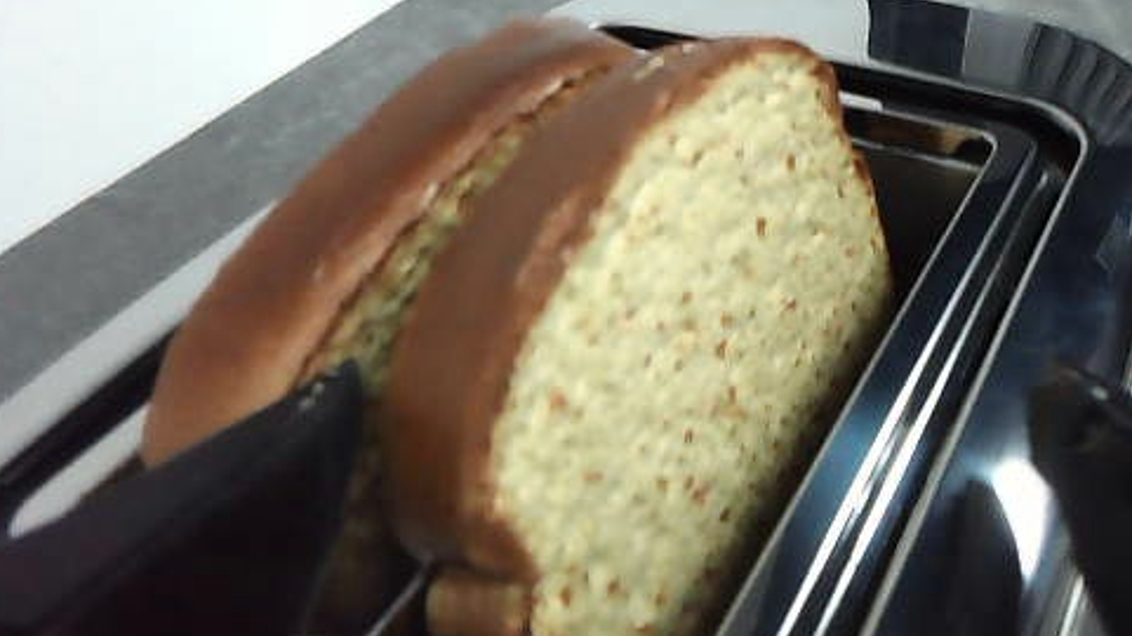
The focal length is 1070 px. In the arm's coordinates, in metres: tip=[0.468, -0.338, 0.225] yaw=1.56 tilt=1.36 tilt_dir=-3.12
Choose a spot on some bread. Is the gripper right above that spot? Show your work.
Bread: at (707, 319)
Spot straight below the gripper: (725, 550)
Gap right in the image ≈ 0.000 m
Gap up in the image ≈ 0.023 m
Image right, in the arm's axes = (cos(yaw), sin(yaw)) = (cos(1.56), sin(1.56)) = (0.011, 1.000)
Image up, in the arm's axes = (-sin(yaw), cos(yaw)) = (-1.000, 0.011)
Move = gap right × image right + gap up × image up = 0.000 × (0.011, 1.000) + 0.023 × (-1.000, 0.011) = (-0.023, 0.000) m
Target = tip + move = (0.468, -0.338) + (-0.023, 0.000) = (0.445, -0.338) m
Distance to move = √((-0.023)² + 0.000²) = 0.023 m
Lined up (within 0.02 m)? 0.023 ≥ 0.02, so no
